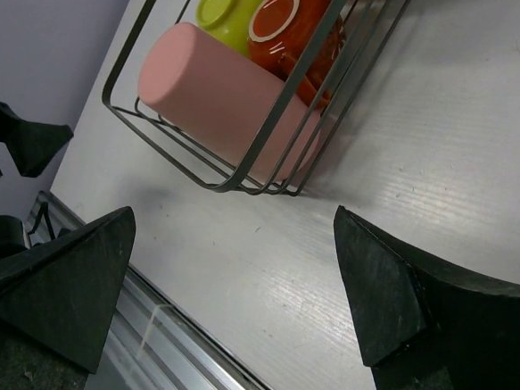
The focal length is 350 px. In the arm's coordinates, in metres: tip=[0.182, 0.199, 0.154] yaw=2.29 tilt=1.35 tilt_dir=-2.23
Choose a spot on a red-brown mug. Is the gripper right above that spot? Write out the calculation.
Red-brown mug: at (284, 21)
Where the gripper would land: (375, 260)
Gap right in the image ≈ -0.013 m
Gap up in the image ≈ 0.175 m
Image right, in the arm's axes = (cos(yaw), sin(yaw)) = (cos(2.29), sin(2.29)) = (-0.659, 0.752)
Image up, in the arm's axes = (-sin(yaw), cos(yaw)) = (-0.752, -0.659)
Move = gap right · image right + gap up · image up = -0.013 · (-0.659, 0.752) + 0.175 · (-0.752, -0.659) = (-0.123, -0.125) m
Target = tip + move = (0.182, 0.199) + (-0.123, -0.125) = (0.059, 0.074) m
Length of the move = √((-0.123)² + (-0.125)²) = 0.175 m
Lined up (within 0.02 m)? 0.175 ≥ 0.02, so no
